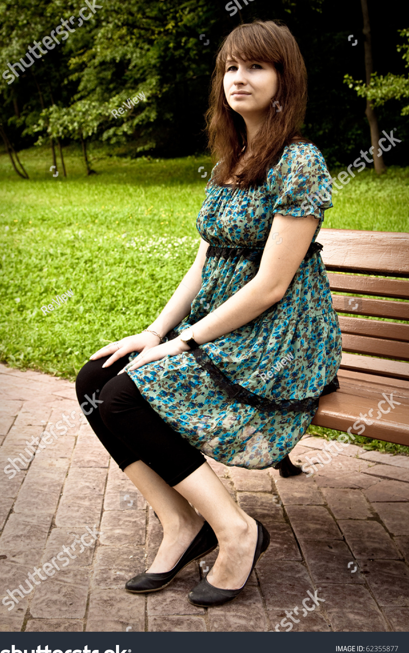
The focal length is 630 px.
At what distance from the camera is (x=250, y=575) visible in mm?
2334

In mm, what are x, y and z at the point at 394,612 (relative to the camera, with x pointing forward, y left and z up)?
(2138, -643, -967)

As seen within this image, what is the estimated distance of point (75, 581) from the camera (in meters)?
2.32

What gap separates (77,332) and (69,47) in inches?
549

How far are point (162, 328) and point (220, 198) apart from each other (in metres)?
0.55

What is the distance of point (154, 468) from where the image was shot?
7.05 ft

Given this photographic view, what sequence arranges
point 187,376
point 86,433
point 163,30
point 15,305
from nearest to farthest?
point 187,376, point 86,433, point 15,305, point 163,30

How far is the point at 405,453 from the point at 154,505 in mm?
1613

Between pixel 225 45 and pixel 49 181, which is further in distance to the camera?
pixel 49 181

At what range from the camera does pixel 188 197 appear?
11.6 m

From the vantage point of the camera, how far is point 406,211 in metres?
8.65

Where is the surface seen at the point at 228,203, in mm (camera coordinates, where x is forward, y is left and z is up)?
(2259, -86, 444)

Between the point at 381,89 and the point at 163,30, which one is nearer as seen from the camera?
the point at 381,89

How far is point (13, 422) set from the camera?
370 cm

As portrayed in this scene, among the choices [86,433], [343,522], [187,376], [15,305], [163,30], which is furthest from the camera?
[163,30]

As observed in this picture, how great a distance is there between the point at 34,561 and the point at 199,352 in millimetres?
1070

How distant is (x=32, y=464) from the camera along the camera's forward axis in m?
3.22

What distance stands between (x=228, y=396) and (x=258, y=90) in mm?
1066

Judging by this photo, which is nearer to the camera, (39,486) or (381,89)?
(39,486)

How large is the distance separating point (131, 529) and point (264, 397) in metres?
0.98

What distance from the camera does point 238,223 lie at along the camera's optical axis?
2.19 meters

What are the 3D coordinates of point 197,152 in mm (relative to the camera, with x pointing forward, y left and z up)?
(19886, 233, 5520)

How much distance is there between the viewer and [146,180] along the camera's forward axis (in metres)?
15.5
